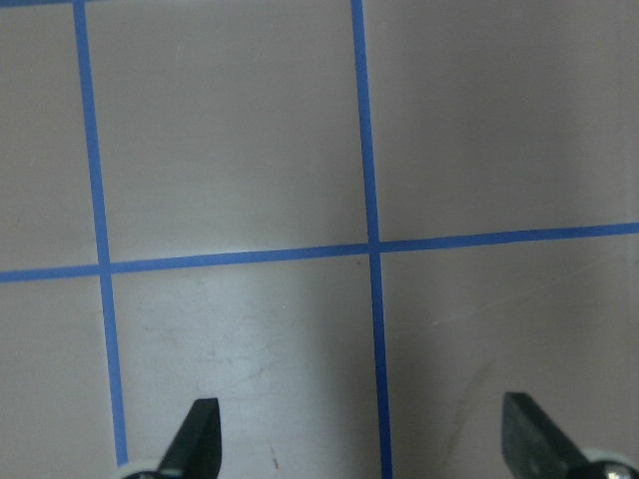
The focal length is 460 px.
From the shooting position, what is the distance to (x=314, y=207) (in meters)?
0.417

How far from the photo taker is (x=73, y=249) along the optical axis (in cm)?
42.1

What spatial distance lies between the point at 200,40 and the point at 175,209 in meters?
0.149

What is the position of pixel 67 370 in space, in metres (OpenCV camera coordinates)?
(-0.241, 0.124, 0.434)

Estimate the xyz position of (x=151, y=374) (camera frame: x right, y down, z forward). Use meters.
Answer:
(-0.162, 0.128, 0.434)

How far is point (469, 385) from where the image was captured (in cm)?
43.6

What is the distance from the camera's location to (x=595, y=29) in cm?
40.1

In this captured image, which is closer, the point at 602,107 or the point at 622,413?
the point at 602,107

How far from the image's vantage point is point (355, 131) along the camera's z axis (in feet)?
1.346

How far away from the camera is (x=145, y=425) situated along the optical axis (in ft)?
1.443

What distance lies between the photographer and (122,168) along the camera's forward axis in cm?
41.3

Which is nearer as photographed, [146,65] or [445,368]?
[146,65]

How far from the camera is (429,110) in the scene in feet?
1.340

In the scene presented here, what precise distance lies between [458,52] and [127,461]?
1.603 ft

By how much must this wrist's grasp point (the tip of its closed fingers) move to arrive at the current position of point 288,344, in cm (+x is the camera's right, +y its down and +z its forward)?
(-4.5, 4.1, 27.1)

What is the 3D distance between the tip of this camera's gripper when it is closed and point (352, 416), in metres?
0.300

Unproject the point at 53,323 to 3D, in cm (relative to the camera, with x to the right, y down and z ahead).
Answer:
(-25.2, 7.9, 42.9)

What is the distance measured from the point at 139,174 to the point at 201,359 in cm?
18.0

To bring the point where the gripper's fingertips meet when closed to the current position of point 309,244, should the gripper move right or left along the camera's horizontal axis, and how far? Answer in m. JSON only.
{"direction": "left", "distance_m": 0.025}

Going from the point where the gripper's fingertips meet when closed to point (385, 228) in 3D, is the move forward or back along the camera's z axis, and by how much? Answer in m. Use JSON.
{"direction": "forward", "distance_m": 0.259}

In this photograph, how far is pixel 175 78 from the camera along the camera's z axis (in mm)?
405

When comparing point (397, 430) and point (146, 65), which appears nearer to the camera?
point (146, 65)

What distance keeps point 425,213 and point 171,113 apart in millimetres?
244

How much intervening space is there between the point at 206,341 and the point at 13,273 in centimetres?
18.7

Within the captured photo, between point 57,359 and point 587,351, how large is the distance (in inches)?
19.58
